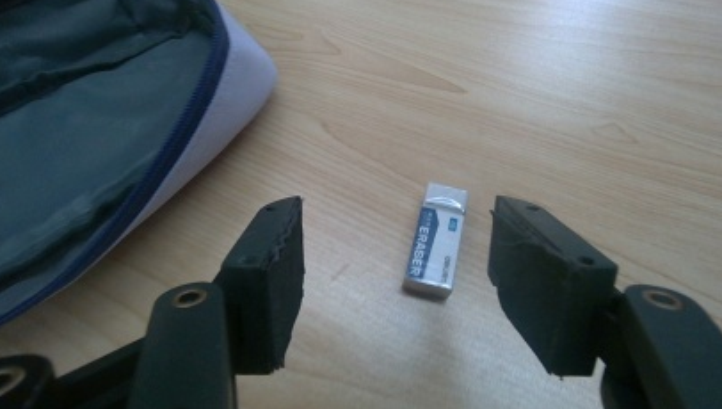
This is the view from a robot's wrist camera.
closer one? pixel 582,15 / pixel 208,253
A) pixel 208,253
B) pixel 582,15
-> A
closer one? the small white eraser at 436,239 / pixel 612,22
A) pixel 612,22
B) the small white eraser at 436,239
-> B
closer one? pixel 486,11 / pixel 411,296
A) pixel 486,11
B) pixel 411,296
-> B
Straight-line distance, pixel 582,15 to the small white eraser at 436,239?
A) 9.7 cm
B) 18.1 cm
C) 33.6 cm
-> B
Is pixel 372,80 less than 30 cm from the camera?
A) Yes
B) No
-> A
